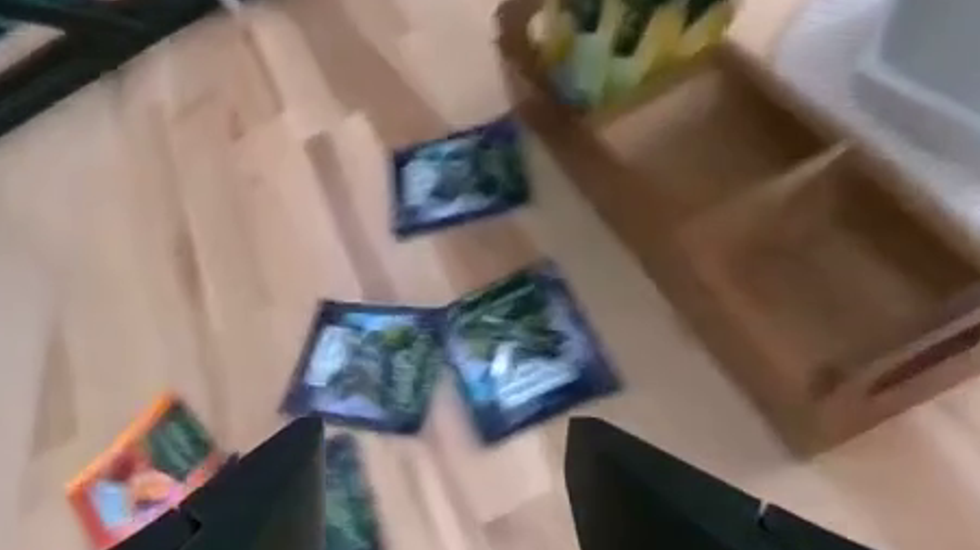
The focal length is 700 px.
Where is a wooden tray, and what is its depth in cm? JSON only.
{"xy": [848, 303], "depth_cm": 26.8}
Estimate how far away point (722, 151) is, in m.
0.323
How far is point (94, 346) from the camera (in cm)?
42.5
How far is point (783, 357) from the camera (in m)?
0.227
